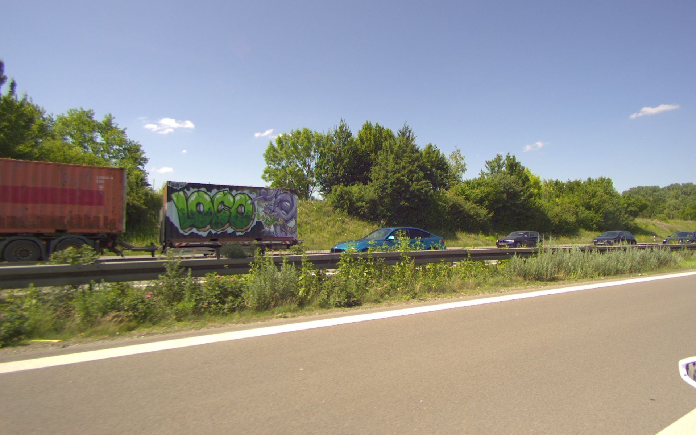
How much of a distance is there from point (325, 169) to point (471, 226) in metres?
18.6

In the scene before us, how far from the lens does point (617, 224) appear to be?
59.7 metres

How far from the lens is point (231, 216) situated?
1691 centimetres

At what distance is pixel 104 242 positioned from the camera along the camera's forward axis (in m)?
14.3

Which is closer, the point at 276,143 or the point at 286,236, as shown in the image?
the point at 286,236

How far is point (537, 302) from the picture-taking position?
6678 millimetres

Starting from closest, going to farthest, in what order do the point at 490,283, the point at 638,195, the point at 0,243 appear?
the point at 490,283
the point at 0,243
the point at 638,195

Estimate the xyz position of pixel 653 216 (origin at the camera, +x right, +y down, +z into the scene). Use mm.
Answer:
(62648, -694, 73888)

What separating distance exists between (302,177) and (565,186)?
54.6 metres

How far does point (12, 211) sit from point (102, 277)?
11276 mm

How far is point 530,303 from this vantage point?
6.58 m

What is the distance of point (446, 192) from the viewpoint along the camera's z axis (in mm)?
40543

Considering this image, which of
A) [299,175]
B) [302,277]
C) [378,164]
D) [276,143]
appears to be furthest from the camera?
[276,143]

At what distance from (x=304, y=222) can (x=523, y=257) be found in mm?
11097

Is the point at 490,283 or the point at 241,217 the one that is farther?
the point at 241,217

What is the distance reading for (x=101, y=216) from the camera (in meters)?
14.3

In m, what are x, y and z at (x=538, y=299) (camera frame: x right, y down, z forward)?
(3.62, 1.48, 6.88)

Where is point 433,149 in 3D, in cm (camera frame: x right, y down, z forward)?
(1177, -970, 5082)

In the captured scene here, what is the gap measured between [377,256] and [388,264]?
24.9 inches

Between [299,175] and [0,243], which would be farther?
[299,175]

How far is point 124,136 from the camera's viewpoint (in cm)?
3107

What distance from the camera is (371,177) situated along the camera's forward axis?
44.1 m

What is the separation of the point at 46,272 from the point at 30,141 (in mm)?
24635
